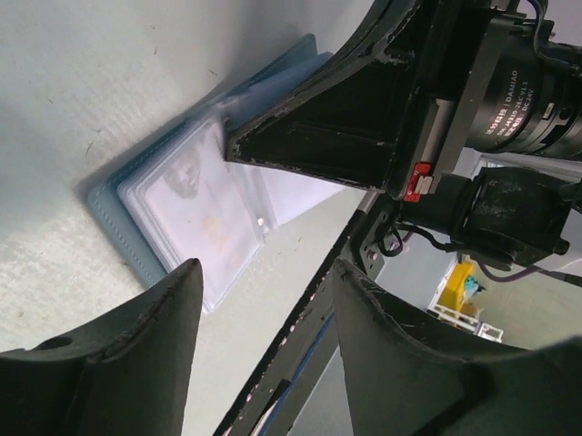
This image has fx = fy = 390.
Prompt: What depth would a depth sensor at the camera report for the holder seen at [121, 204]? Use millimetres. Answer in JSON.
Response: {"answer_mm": 169}

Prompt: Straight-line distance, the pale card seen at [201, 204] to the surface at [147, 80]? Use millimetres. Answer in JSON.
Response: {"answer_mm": 65}

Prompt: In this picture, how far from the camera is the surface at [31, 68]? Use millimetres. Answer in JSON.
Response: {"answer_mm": 124}

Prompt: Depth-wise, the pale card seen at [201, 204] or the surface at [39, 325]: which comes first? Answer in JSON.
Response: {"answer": "surface at [39, 325]"}

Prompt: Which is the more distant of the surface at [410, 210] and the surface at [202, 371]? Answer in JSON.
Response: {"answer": "surface at [410, 210]"}

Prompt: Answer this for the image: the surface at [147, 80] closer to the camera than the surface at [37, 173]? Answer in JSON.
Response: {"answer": false}

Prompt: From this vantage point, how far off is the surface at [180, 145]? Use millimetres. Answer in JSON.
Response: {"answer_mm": 177}

